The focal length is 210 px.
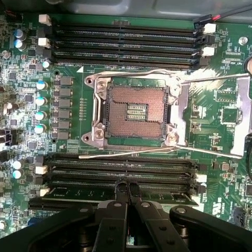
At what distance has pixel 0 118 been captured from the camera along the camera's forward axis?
0.195 m

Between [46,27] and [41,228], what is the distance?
0.165 metres

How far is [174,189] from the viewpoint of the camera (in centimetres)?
20.3

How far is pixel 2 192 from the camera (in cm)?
19.8

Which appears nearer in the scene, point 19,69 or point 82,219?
point 82,219

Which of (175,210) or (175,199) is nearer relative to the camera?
(175,210)

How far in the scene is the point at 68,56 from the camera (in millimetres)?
193

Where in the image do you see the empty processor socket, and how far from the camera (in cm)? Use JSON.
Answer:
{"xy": [136, 110], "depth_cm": 20.1}

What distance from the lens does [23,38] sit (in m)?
0.189

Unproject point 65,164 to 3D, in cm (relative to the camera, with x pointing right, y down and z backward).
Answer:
(-5.9, 3.8, -19.8)

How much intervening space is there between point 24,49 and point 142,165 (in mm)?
161

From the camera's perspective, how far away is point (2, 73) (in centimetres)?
19.3

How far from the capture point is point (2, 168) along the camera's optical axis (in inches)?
7.76

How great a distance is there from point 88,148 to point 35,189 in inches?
2.69

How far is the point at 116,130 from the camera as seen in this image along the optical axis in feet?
0.657

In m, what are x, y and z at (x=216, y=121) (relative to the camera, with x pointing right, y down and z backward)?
(0.088, -0.005, -0.208)

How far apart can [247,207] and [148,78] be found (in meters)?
0.164
